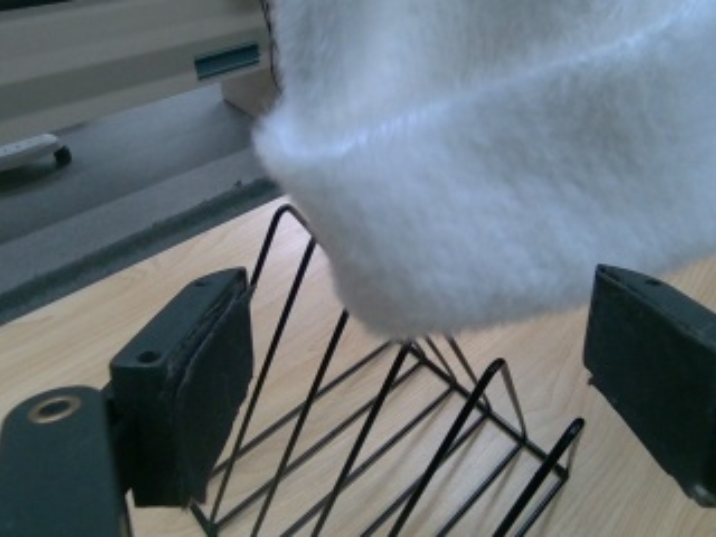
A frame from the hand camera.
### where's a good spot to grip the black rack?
by one of its thin wire loops

### Please compare the spot at pixel (x=52, y=247) and the rack near (x=397, y=437) and say which is nearer to the camera.
rack near (x=397, y=437)

### What distance separates the spot at pixel (x=564, y=327) from the camera? Give it in centimetres.
41.2

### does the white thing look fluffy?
yes, it does

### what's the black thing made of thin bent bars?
it's a wire rack with a row of upright loops.

